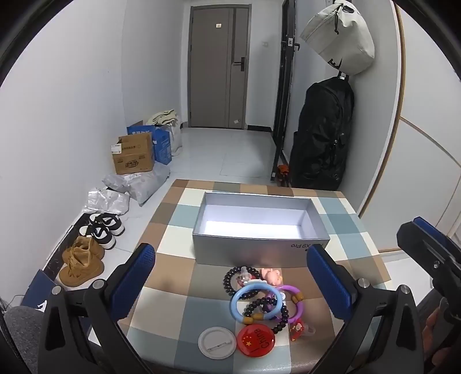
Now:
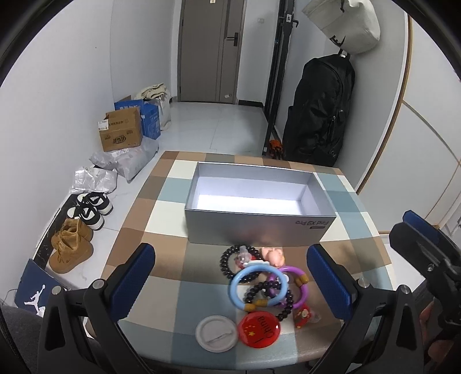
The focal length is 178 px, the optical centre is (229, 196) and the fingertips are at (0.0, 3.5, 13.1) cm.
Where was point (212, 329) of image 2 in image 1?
[213, 338]
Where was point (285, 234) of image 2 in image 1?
[282, 256]
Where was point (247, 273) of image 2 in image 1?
[247, 290]
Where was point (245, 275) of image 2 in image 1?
[245, 292]
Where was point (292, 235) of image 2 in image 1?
[289, 257]
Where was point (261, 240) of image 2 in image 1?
[261, 262]
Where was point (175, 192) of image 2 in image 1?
[184, 218]
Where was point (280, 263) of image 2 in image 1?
[277, 283]
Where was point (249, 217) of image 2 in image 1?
[250, 241]
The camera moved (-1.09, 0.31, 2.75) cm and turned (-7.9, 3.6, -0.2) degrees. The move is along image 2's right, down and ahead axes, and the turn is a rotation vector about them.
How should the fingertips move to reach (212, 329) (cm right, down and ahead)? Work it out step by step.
Same point in image 1: (213, 338)
Lens distortion: too large to triangulate
Depth ≈ 13.7 cm
Right of the camera ≈ -1.7 cm
Down from the camera ≈ 13.0 cm
Offset = (right, down, depth) - fingertips = (-1.7, 13.0, 13.7) - (0.0, 3.5, 13.1) = (-1.7, 9.5, 0.6) cm
Is that point where the fingertips would close? no
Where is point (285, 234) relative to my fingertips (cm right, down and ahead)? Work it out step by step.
Same point in image 1: (282, 256)
Lens distortion: too large to triangulate
Depth ≈ 20.2 cm
Right of the camera ≈ 6.6 cm
Down from the camera ≈ 4.5 cm
Offset = (right, down, depth) - fingertips = (6.6, 4.5, 20.2) - (0.0, 3.5, 13.1) = (6.6, 1.0, 7.1) cm
Is that point where the fingertips would close? no
